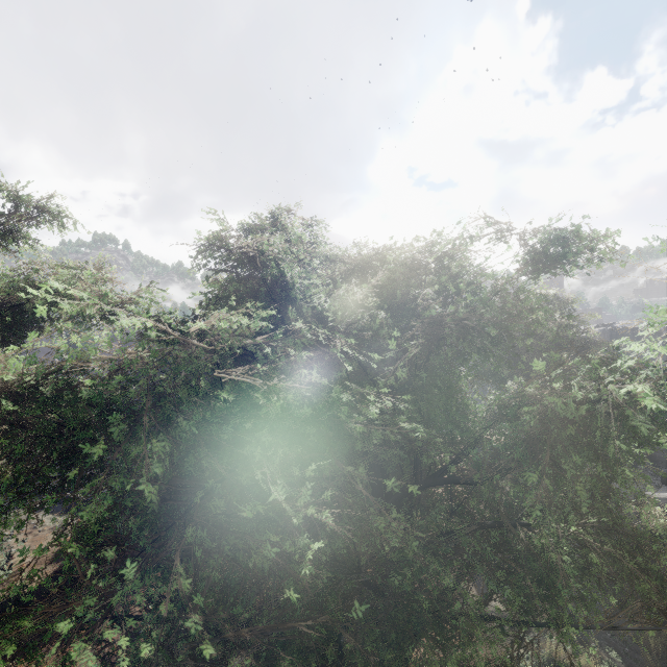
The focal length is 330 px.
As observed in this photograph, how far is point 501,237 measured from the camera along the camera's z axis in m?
3.65

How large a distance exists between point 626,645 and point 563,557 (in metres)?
6.25

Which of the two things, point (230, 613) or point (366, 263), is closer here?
point (230, 613)

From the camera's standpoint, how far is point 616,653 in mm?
6508

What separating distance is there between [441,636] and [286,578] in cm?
169

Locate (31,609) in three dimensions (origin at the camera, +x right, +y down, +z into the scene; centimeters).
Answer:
(-126, 115, 139)

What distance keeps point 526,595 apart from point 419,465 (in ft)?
5.55

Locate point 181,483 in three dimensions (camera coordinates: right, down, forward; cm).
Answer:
(-86, 85, 189)

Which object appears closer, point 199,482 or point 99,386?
point 99,386

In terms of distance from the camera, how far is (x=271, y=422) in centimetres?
185

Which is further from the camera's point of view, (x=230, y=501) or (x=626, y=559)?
(x=626, y=559)

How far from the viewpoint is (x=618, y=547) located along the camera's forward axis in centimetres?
350

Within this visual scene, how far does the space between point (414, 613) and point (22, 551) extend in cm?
262

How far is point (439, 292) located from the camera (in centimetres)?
451

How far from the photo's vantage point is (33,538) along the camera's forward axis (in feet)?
29.8

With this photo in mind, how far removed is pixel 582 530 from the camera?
139 inches

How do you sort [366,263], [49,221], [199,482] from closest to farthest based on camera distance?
[199,482] < [366,263] < [49,221]

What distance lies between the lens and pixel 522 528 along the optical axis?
384 cm

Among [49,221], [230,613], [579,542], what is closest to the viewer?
[230,613]

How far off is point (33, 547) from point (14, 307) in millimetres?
6577

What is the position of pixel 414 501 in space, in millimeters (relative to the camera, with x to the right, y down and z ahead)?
(923, 1924, 3812)

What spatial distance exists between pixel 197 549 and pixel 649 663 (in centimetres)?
993

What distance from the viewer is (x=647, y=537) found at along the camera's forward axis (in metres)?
3.36
